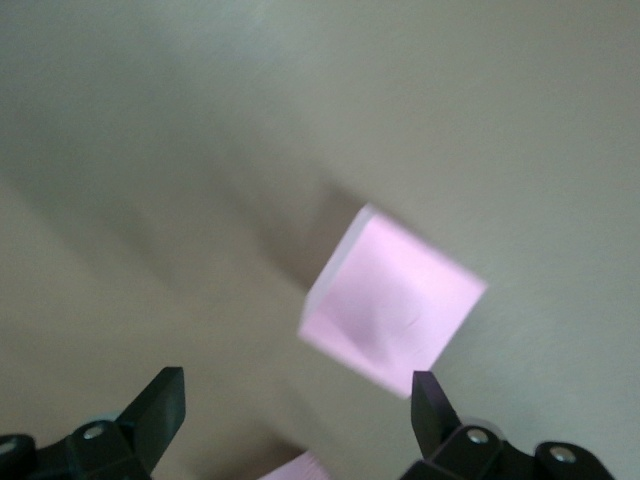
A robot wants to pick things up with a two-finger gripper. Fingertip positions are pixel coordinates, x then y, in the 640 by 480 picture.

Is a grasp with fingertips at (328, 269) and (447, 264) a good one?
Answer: No

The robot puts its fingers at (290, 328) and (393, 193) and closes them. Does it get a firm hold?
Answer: Yes

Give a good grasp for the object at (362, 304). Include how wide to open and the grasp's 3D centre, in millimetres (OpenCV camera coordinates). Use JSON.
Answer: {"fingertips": [[302, 272], [474, 261]], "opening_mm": 89, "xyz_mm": [33, 12, 200]}

